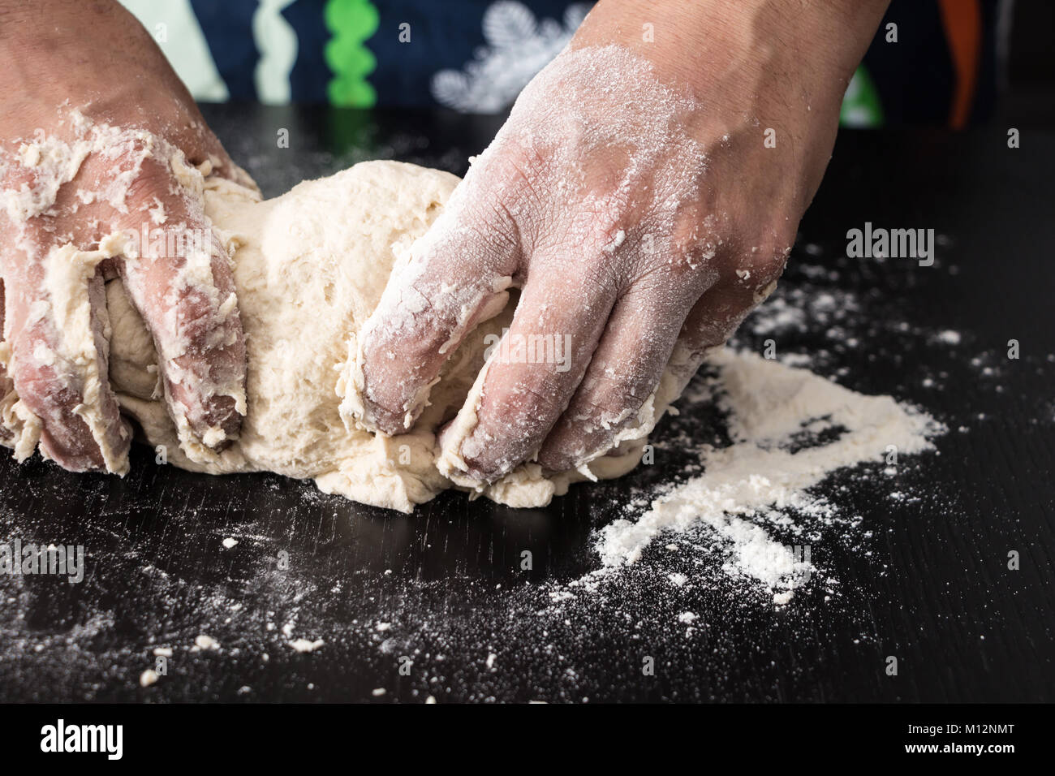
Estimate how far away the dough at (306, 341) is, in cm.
50.4
